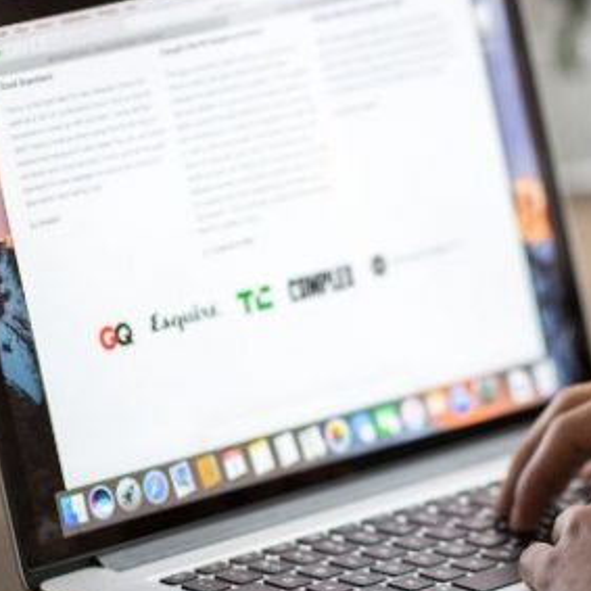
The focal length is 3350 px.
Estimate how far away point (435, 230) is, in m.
1.620
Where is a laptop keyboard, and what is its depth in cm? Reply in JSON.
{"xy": [376, 566], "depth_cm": 149.7}
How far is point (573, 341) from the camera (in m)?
1.657
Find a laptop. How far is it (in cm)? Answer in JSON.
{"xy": [280, 301], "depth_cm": 156.5}
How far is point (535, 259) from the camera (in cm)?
165.1
